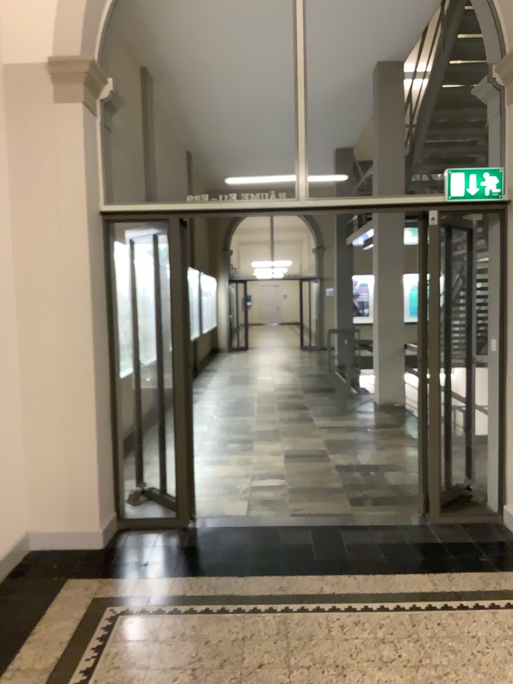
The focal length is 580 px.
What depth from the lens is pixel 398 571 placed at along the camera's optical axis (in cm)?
321

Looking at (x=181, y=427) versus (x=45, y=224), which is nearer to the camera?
(x=45, y=224)

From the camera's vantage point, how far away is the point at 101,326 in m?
3.76

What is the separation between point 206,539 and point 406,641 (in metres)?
1.47

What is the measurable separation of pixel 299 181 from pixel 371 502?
2388 mm

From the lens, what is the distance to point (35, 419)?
3559 mm

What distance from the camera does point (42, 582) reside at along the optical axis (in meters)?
3.15

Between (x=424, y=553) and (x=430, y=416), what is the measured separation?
90 cm

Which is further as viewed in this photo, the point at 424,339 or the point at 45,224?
the point at 424,339

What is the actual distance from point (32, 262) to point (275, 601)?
2391 mm

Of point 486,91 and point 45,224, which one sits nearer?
point 45,224

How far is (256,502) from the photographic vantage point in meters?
4.33

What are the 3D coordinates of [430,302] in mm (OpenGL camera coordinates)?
(1184, 221, -3896)

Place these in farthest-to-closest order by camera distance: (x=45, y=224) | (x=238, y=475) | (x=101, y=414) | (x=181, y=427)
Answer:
(x=238, y=475), (x=181, y=427), (x=101, y=414), (x=45, y=224)

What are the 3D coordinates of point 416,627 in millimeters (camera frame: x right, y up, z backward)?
(755, -1372, -2689)

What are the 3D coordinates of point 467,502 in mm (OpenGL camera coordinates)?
(1568, -1240, -4250)

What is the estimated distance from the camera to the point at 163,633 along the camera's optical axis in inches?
105

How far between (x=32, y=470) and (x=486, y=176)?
11.2 feet

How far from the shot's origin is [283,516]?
407 cm

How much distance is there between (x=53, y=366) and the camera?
140 inches

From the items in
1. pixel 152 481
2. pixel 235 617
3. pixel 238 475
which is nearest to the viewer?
pixel 235 617

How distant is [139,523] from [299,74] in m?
3.16

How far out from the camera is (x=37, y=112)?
3.44m
